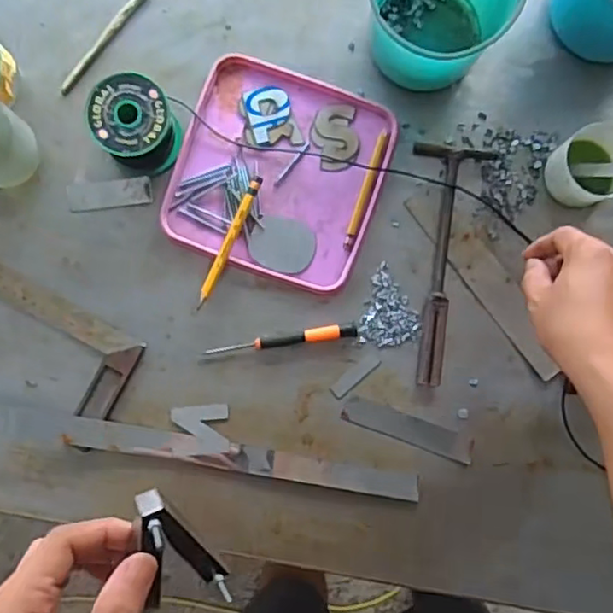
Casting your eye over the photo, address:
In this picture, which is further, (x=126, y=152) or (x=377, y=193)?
(x=377, y=193)

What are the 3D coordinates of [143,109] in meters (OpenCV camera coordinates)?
(-0.138, -0.165, 0.535)

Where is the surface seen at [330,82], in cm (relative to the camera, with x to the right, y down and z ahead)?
(2.3, -21.2, 60.3)

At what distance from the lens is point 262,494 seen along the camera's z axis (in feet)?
1.912

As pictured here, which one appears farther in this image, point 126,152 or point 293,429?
point 293,429

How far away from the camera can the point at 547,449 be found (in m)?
0.588

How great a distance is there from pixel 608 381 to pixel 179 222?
0.388m

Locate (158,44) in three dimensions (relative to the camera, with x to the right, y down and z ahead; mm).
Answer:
(-140, -247, 602)

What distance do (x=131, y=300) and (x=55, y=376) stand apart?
0.324ft

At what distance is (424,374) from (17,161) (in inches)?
16.01

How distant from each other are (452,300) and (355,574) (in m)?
0.276

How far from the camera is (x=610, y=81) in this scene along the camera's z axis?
622 millimetres

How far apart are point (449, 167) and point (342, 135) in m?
0.106

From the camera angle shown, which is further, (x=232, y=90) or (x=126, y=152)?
(x=232, y=90)

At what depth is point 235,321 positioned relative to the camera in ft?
1.939

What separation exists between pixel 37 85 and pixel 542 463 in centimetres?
59.4

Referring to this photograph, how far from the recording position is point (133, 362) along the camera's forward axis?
22.84 inches

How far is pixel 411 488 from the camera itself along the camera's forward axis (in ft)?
1.914

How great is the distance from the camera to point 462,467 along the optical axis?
23.13 inches

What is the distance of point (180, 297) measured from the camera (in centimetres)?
59.1

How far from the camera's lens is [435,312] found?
0.588m
